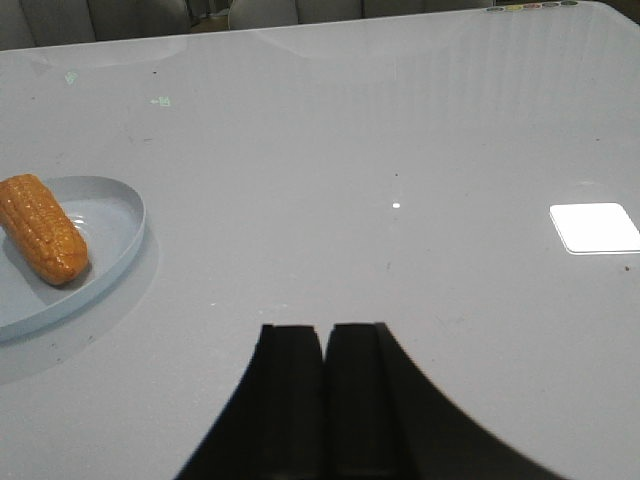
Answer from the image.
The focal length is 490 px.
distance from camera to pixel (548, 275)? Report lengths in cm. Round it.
Pixel (548, 275) is at a depth of 32 cm.
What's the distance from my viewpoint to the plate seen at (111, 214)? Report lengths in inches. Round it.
The z-distance from the camera to the plate seen at (111, 214) is 17 in.
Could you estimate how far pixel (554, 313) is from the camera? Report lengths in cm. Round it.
Measured from the camera, pixel (554, 313) is 30 cm away.
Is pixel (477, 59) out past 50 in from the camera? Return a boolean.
False
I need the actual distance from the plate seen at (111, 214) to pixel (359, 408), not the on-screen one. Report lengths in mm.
A string stretched from the plate seen at (111, 214) to pixel (359, 408) would measure 392 mm.
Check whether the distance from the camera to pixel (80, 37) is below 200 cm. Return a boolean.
True
